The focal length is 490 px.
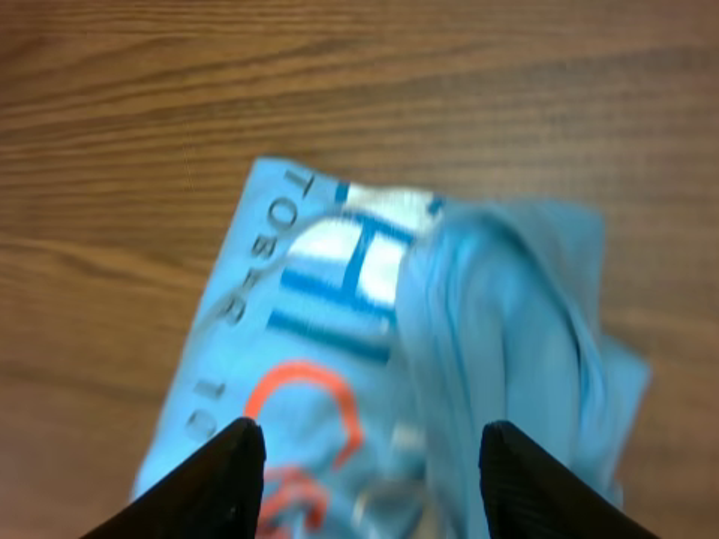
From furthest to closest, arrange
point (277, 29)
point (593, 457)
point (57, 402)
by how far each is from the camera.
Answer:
point (57, 402) → point (277, 29) → point (593, 457)

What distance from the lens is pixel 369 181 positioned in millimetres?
239

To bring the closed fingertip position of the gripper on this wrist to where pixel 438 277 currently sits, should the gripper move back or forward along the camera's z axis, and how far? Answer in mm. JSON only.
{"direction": "forward", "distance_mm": 91}

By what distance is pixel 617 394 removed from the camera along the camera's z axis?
18.2 centimetres

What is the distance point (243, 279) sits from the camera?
8.82 inches

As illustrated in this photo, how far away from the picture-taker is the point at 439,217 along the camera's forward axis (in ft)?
0.69

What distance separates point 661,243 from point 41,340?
12.88 inches

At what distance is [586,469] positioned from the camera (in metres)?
0.18

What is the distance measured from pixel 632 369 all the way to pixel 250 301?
16.0 centimetres

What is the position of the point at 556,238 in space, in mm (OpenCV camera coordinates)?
(73, -11, 179)

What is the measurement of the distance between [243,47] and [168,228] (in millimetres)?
105

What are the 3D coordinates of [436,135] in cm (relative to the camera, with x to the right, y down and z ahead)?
(3.7, -6.4, 23.2)

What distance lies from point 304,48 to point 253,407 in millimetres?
178

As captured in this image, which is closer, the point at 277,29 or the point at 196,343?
the point at 196,343

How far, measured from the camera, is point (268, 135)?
25.3 cm

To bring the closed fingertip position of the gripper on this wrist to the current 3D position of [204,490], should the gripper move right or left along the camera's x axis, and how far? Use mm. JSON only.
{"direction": "left", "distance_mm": 23}

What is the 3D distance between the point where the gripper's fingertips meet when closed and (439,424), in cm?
9.4

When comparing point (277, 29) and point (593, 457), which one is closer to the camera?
point (593, 457)

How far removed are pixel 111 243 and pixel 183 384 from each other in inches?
4.04

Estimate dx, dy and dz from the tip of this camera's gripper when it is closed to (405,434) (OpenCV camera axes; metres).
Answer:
(0.016, 0.030, 0.093)

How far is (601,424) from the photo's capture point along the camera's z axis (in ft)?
0.58

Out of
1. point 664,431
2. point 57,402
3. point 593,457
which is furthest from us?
point 57,402

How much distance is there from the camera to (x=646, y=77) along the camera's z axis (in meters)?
0.21

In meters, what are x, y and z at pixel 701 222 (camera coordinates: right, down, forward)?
(0.147, -0.020, 0.204)

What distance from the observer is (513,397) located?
17.5cm

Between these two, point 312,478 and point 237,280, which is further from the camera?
point 237,280

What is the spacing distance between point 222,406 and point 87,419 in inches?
4.46
